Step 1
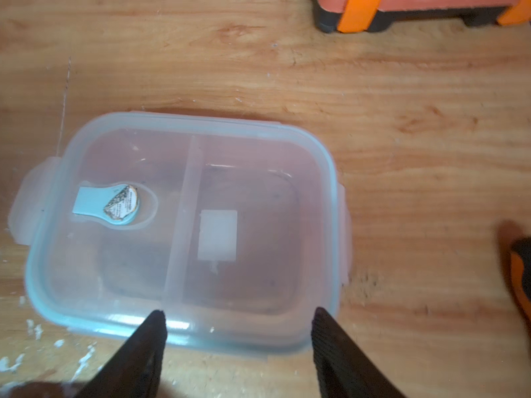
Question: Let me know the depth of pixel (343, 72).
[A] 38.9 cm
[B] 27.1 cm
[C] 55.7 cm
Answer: B

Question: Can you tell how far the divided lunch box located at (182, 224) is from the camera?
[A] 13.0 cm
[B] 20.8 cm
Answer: B

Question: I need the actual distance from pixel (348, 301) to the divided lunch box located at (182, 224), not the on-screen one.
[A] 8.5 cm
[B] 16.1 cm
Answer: B

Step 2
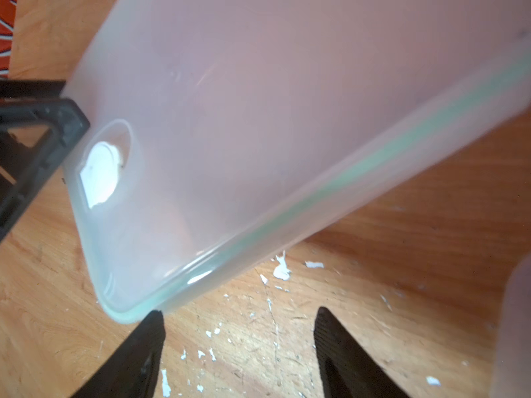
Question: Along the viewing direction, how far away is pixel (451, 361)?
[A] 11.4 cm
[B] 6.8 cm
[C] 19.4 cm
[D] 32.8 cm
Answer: A

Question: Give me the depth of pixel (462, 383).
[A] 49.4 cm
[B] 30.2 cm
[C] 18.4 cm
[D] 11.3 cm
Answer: D

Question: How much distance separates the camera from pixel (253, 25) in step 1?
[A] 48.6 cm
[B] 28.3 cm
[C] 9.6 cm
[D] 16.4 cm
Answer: B

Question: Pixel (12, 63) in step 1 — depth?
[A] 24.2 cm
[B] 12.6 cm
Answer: A

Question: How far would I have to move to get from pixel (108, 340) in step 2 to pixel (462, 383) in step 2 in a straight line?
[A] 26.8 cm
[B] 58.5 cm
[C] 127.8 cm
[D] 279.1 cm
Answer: A

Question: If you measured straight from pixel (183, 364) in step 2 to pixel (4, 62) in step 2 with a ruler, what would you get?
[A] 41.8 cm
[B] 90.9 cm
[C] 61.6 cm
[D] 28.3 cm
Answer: C

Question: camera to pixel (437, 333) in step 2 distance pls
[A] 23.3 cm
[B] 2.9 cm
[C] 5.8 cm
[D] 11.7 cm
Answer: D

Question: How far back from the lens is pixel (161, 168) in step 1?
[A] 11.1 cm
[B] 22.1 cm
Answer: B

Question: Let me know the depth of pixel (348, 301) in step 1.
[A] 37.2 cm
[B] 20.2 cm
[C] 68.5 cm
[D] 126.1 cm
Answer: B

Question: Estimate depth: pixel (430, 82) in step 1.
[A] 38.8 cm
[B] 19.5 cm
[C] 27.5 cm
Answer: C

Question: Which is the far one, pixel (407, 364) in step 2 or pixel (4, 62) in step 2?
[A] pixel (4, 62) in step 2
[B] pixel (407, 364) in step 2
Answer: A

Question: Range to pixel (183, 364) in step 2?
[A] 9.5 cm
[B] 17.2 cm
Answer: B

